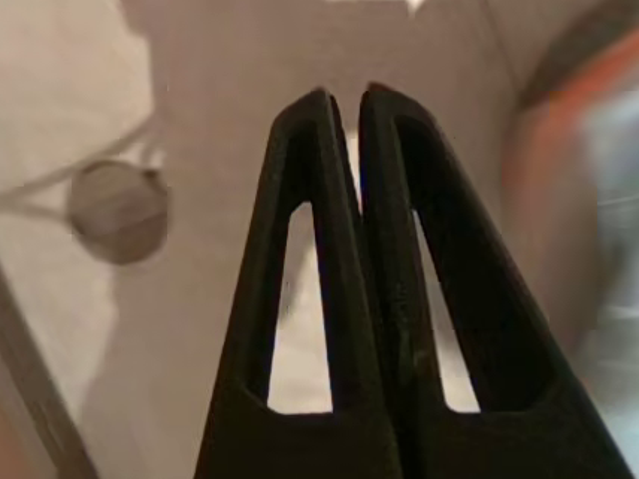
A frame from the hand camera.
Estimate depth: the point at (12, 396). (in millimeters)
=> 543 mm.
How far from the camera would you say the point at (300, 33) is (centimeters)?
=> 49 cm.
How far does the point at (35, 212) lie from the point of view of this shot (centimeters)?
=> 55 cm.
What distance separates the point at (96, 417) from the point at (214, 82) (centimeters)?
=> 22 cm.
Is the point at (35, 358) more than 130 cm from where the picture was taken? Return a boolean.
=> False
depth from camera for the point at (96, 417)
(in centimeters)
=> 59 cm.
